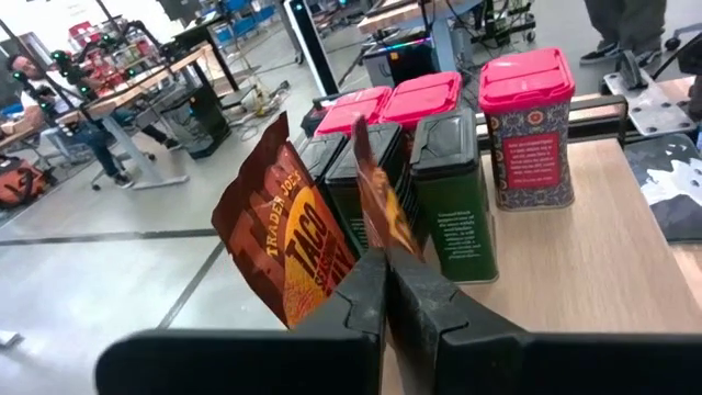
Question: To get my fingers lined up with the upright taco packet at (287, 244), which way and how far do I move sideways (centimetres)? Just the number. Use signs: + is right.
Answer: -3.7

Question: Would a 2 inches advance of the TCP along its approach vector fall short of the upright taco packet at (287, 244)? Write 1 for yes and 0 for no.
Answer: 0

